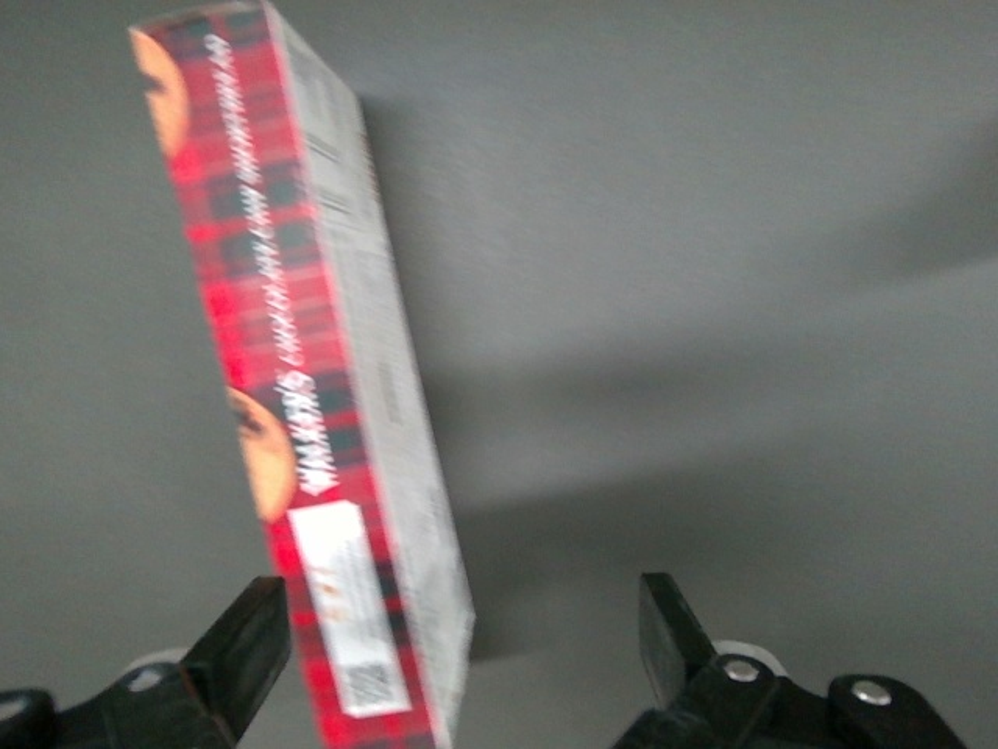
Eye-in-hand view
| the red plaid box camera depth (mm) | 175 |
